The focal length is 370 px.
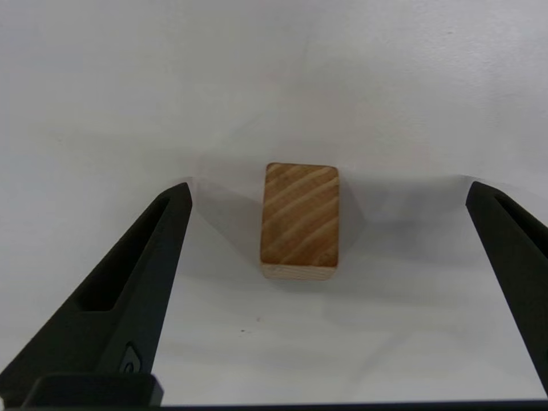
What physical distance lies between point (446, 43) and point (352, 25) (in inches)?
1.15

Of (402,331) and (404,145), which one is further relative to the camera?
(402,331)

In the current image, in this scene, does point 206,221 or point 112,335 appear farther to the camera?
point 206,221

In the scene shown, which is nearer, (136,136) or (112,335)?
(112,335)

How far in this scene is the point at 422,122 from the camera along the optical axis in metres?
0.12

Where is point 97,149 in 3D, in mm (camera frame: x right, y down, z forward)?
(-59, -19, 130)

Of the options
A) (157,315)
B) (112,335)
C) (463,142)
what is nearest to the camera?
(112,335)

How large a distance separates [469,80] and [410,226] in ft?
0.18

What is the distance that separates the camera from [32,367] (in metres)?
0.07

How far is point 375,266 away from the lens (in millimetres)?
143

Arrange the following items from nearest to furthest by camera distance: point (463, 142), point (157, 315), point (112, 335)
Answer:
1. point (112, 335)
2. point (157, 315)
3. point (463, 142)

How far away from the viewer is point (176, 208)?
11.0 centimetres

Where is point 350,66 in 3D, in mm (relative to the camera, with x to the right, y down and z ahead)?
(24, -43, 112)

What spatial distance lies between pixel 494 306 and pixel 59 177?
0.18 metres

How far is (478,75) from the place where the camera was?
0.11 meters

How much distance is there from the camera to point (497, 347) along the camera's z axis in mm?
158

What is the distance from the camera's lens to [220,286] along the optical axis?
15.3 centimetres

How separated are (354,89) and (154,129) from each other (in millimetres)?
67

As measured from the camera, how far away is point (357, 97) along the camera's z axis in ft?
0.38

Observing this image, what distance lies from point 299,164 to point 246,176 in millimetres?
20

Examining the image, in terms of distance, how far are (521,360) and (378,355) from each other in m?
0.07

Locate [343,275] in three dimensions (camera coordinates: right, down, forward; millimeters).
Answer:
(28, 28, 146)

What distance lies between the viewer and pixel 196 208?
138 mm
